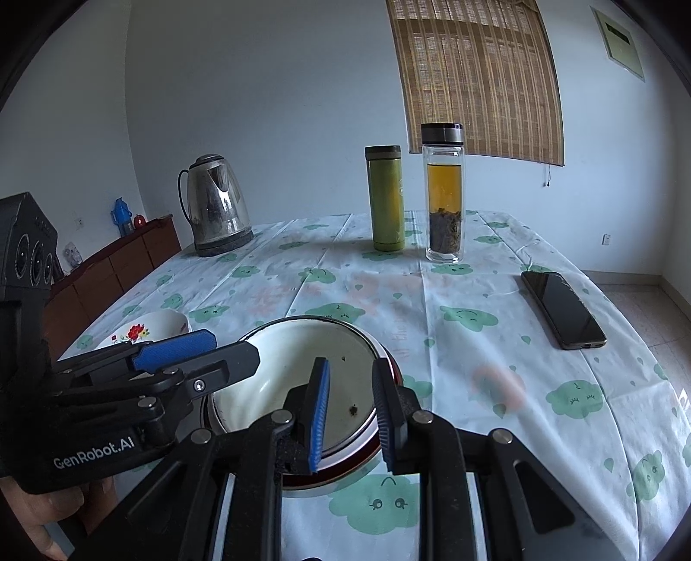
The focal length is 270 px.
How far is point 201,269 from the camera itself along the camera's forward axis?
0.52 m

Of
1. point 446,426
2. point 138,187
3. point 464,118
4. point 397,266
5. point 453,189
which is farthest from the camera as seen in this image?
point 138,187

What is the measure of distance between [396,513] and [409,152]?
178.9 centimetres

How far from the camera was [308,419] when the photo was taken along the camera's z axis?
0.08 m

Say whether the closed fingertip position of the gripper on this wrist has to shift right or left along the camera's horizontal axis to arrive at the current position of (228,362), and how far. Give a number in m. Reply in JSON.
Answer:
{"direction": "left", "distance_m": 0.059}

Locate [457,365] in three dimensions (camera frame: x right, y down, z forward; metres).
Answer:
(0.099, 0.062, 0.221)

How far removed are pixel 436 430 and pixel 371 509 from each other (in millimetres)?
110

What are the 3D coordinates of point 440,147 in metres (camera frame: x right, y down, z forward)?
(0.132, -0.214, 0.318)

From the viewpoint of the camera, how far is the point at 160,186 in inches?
74.15

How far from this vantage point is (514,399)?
17.6 cm

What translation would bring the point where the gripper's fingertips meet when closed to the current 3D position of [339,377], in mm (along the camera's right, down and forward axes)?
(-7, 15, 36)

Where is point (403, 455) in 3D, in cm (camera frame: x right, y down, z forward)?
(1.6, 4.7, 6.8)

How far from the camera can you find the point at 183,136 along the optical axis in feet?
5.24

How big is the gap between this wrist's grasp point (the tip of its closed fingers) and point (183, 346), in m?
0.10

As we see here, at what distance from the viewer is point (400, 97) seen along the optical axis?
51.30 inches

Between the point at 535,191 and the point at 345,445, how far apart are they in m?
2.03

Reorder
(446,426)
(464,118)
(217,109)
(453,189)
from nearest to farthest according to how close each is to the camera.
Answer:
1. (446,426)
2. (453,189)
3. (464,118)
4. (217,109)

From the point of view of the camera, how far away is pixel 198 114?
4.864ft

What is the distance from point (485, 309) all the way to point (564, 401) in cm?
15.1

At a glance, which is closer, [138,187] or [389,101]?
[389,101]

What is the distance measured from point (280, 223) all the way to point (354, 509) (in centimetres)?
72.5

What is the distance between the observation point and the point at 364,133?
4.819ft

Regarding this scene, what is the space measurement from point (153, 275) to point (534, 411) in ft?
2.52

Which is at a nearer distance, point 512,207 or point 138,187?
point 512,207

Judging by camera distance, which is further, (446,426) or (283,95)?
(283,95)

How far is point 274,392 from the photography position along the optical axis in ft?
0.58

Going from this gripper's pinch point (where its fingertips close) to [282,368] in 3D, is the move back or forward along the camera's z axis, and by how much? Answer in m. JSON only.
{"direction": "forward", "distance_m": 0.055}
